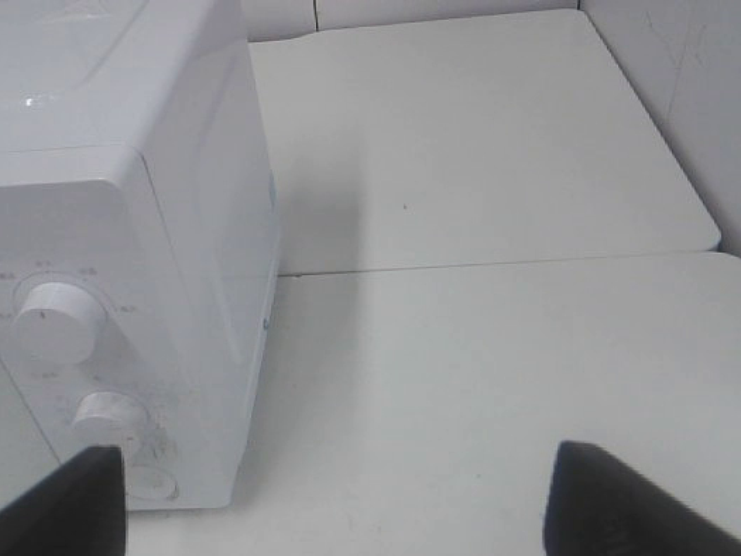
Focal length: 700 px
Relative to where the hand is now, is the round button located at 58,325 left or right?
left

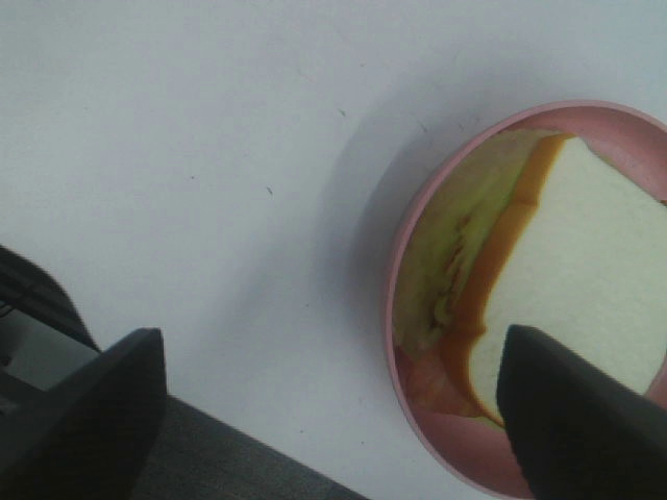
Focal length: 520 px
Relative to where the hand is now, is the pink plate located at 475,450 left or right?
right

